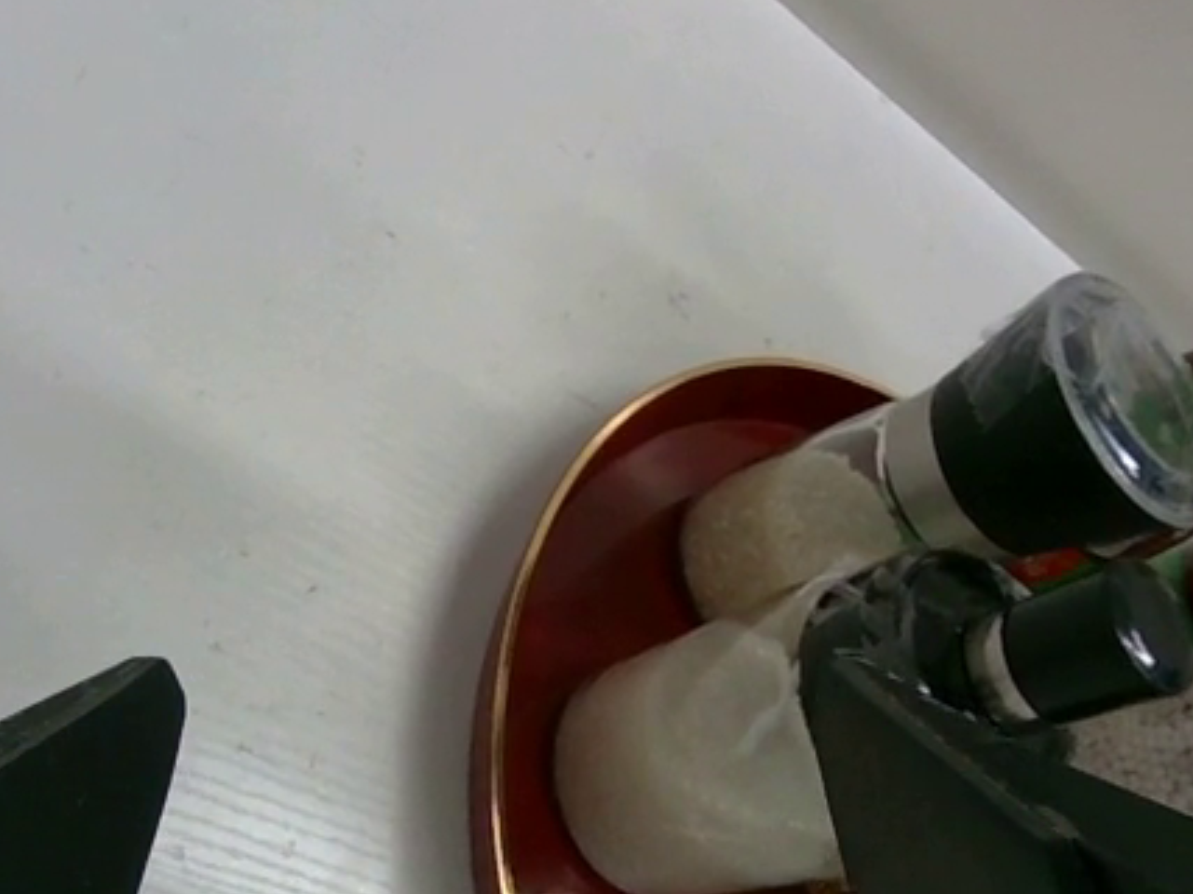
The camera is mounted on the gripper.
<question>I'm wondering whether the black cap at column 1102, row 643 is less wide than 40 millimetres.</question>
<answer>Yes.</answer>
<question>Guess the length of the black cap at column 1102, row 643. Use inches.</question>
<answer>1.2</answer>
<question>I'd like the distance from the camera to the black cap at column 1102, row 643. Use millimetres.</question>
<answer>182</answer>
